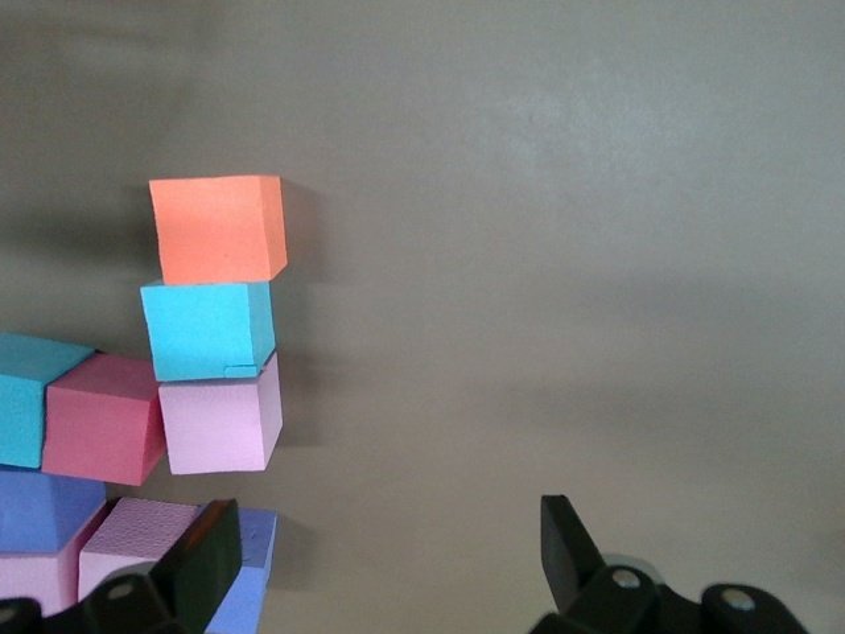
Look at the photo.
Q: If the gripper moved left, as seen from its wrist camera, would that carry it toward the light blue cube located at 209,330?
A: yes
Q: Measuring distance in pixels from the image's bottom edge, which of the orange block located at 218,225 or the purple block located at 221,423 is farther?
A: the orange block
